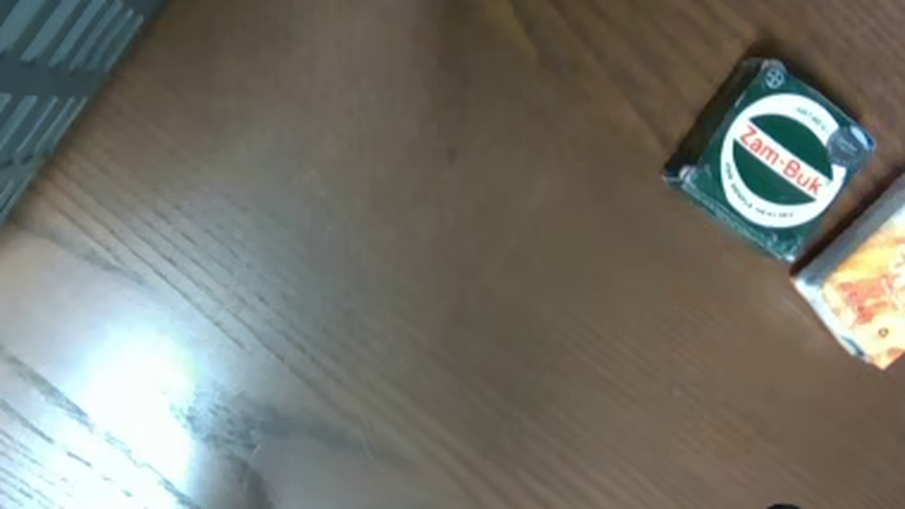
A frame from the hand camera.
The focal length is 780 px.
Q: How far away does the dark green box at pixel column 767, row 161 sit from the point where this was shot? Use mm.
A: That's 327 mm.
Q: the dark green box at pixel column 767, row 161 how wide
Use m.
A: 0.065 m, roughly.
